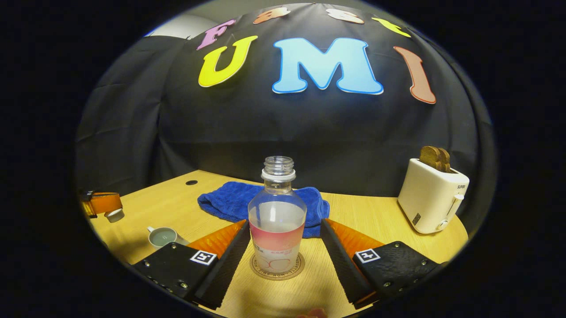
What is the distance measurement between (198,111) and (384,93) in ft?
2.478

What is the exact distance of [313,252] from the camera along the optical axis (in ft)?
0.650

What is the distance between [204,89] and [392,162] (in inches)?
32.91

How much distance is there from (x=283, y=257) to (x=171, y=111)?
1019mm

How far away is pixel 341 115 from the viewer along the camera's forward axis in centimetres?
37.3

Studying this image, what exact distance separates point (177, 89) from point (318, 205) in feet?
3.289

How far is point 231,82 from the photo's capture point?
1.490 ft

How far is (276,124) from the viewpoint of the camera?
448mm

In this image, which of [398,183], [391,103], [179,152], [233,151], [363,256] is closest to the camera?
[363,256]

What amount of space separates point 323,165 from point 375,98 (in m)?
0.300

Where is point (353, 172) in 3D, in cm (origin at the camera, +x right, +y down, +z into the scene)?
(21.9, 3.3, 41.1)

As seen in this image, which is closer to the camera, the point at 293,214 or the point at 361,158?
the point at 293,214

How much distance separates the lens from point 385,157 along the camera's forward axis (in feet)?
1.178

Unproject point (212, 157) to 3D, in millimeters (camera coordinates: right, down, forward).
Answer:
(-336, -30, 597)

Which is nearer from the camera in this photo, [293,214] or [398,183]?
[293,214]

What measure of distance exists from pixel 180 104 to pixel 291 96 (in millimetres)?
669

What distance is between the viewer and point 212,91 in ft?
1.608

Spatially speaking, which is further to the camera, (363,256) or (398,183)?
(398,183)

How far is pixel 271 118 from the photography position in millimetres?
448

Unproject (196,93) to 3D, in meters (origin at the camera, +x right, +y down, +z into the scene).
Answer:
(-0.438, -0.393, 0.523)

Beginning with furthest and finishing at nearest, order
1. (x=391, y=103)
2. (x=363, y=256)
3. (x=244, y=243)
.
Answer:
(x=391, y=103)
(x=244, y=243)
(x=363, y=256)

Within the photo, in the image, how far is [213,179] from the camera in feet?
1.898

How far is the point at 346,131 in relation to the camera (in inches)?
15.07
